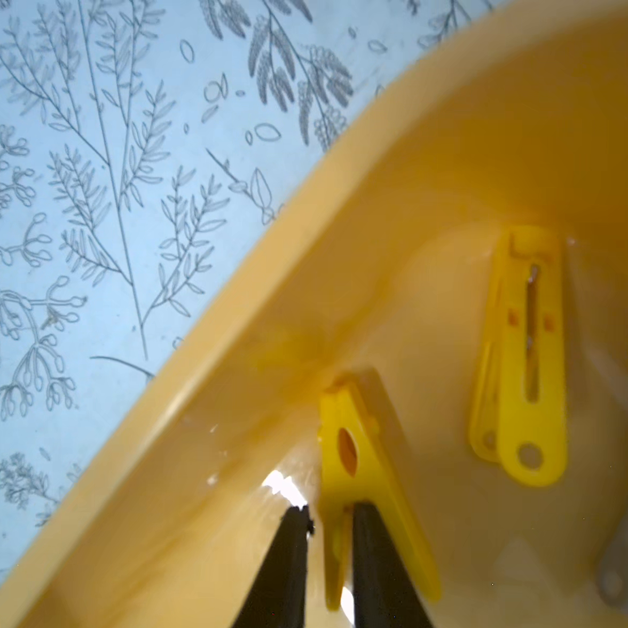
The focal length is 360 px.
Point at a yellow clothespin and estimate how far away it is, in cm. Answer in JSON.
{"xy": [517, 410], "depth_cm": 7.6}
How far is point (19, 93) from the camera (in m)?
0.134
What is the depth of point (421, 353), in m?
0.101
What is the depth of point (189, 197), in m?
0.121
